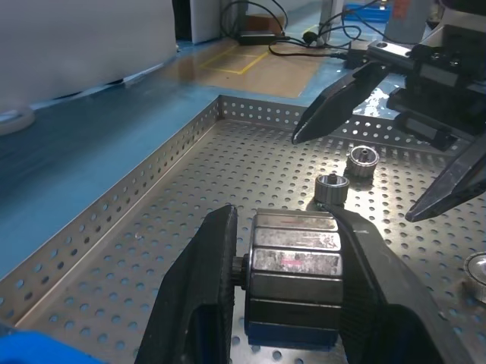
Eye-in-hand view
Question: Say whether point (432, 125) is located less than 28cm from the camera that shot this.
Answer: yes

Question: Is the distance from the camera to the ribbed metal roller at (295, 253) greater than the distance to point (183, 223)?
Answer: no

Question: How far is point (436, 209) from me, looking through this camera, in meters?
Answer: 0.125

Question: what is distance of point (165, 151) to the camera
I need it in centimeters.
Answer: 37.8

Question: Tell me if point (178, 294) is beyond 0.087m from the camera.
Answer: no

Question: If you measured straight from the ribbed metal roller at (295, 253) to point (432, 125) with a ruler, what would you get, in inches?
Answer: 5.7

